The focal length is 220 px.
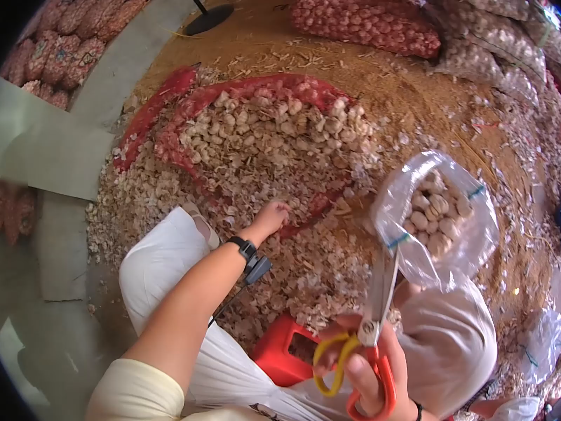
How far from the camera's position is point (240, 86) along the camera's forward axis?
717 millimetres

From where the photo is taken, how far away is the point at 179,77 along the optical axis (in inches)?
36.46

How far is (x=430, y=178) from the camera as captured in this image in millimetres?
430

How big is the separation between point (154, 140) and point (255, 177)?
66.5 centimetres

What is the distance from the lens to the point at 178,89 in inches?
35.66

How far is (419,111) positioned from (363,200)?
46.7cm

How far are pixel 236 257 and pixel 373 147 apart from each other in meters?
0.58

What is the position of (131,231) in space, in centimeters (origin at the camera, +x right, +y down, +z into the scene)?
(-76.2, 10.2, 90.6)

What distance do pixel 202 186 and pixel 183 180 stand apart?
13.0cm

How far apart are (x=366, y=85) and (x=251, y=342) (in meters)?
1.10

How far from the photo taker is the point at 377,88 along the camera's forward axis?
725mm

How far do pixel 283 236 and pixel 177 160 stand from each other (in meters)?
0.52

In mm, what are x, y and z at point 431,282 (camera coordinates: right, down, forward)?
(266, 128, 298)

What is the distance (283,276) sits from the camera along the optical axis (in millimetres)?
722

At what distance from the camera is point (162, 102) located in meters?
0.97

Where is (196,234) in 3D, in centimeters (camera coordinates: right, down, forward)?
(-25.2, 7.1, 61.1)

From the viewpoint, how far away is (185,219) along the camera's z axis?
0.59 m

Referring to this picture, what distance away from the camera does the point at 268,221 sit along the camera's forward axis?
0.47m
